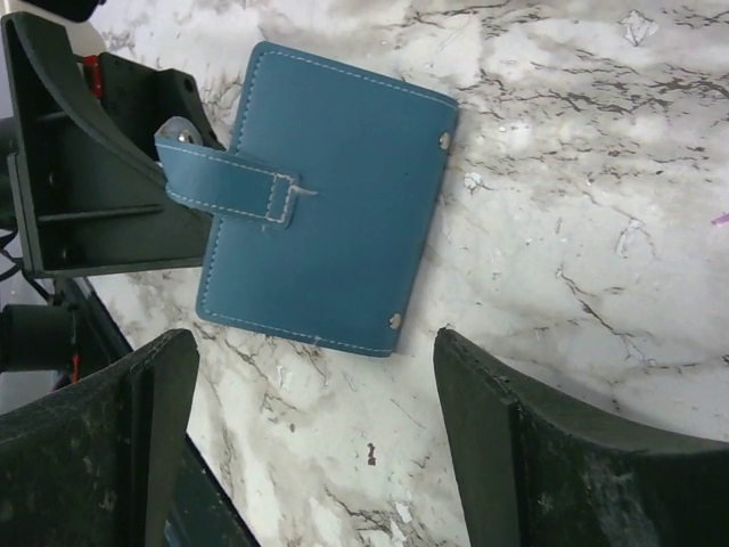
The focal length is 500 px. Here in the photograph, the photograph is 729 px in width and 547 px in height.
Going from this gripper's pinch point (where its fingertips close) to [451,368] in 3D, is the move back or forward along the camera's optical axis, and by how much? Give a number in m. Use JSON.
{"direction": "back", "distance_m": 0.021}

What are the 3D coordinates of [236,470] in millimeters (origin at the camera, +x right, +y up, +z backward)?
(-74, -114, -280)

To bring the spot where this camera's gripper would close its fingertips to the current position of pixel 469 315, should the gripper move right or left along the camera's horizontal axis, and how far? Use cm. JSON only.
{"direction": "right", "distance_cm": 5.5}

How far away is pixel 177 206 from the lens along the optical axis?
0.185 m

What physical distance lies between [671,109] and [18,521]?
0.181 meters

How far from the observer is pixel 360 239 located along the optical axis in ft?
0.626

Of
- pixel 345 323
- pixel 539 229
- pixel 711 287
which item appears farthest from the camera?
pixel 345 323

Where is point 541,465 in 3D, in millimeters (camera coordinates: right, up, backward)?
(26, -28, -74)

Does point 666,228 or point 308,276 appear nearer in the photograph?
point 666,228

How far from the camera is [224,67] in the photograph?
32.3 centimetres

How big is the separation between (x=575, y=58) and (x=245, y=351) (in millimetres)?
214

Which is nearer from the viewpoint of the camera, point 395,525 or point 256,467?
point 395,525

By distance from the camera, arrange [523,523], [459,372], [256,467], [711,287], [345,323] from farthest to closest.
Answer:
[256,467] → [345,323] → [711,287] → [459,372] → [523,523]

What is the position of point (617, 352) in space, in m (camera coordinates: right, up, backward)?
(0.076, -0.024, -0.154)

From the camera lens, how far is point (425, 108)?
7.37 inches

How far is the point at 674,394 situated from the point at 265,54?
0.168 metres

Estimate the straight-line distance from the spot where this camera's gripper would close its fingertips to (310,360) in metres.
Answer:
0.100

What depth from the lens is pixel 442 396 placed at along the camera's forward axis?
14.0 centimetres

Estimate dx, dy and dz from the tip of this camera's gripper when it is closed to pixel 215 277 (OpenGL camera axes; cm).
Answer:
(-4.0, 1.8, -3.3)

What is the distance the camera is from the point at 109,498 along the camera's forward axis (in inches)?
3.46

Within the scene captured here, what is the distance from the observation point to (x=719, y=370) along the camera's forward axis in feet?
0.451

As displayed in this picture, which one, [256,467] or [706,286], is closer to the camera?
[706,286]

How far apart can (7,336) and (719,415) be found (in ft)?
1.581

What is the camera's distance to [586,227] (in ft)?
0.535

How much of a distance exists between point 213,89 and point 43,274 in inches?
7.73

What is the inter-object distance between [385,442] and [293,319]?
67 mm

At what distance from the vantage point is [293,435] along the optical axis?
0.249m
